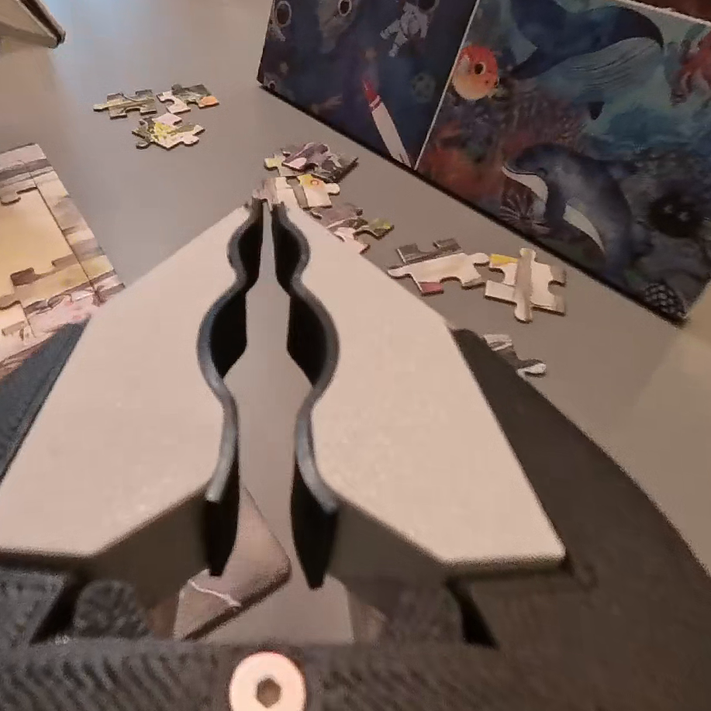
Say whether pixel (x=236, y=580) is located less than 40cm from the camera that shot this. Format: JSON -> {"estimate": true}
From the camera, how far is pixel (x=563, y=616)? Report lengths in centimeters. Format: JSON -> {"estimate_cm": 6.7}
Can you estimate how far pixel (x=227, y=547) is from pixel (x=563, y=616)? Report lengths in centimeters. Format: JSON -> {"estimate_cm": 3.7}
